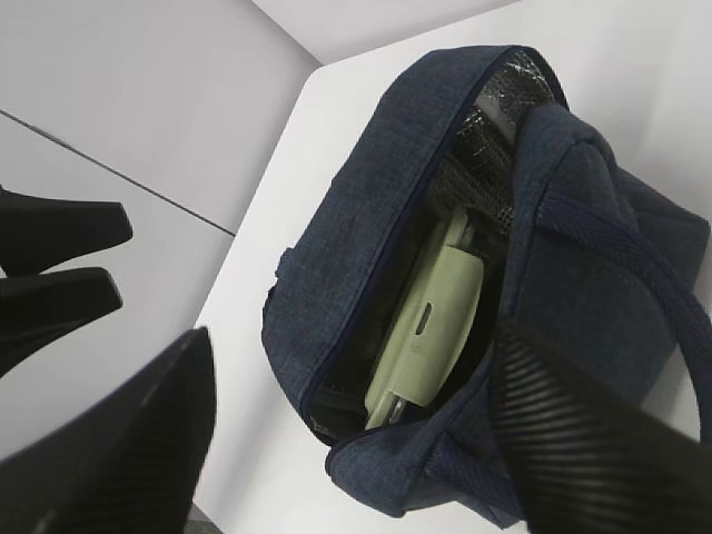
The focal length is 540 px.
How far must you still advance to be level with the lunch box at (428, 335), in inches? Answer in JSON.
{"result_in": 5.9}
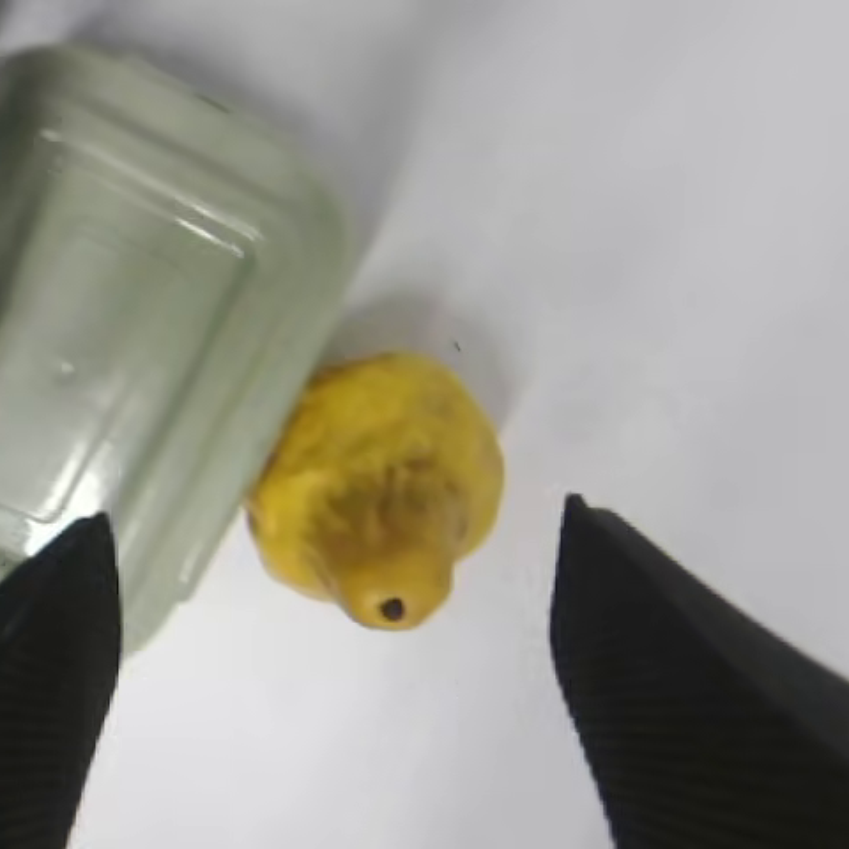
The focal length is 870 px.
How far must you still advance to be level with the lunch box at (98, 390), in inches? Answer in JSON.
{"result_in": 3.5}
